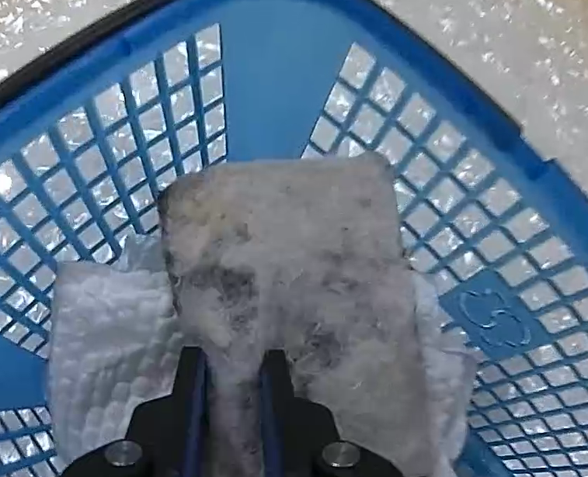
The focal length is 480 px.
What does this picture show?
A gripper with two dark fingers is over a blue lattice-sided basket that holds a greyish, fuzzy-looking rectangular item and some white quilted material.
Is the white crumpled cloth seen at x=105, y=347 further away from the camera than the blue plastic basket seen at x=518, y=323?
no
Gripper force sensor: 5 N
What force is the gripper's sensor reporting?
5 N
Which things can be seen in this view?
A blue plastic basket, a greyish fuzzy rectangular item, white quilted material, two dark gripper fingers and a pale, shiny surface.
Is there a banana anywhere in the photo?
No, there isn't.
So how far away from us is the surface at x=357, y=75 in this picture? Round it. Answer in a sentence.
Measured from the camera, the surface at x=357, y=75 is 13 cm away.
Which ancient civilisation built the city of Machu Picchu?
The Inca built Machu Picchu.
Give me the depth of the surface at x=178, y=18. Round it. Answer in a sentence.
Looking through the camera, the surface at x=178, y=18 is about 11 cm away.
